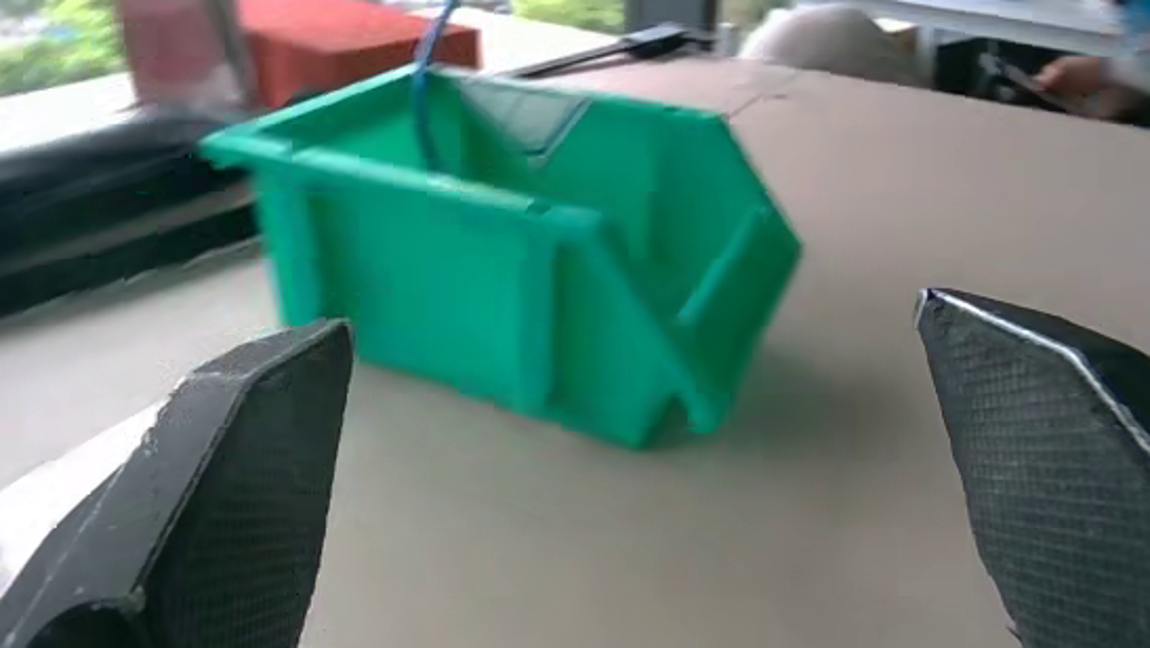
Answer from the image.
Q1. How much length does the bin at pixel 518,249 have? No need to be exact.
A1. 21 cm

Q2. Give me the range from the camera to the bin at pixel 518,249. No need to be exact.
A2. 24 cm

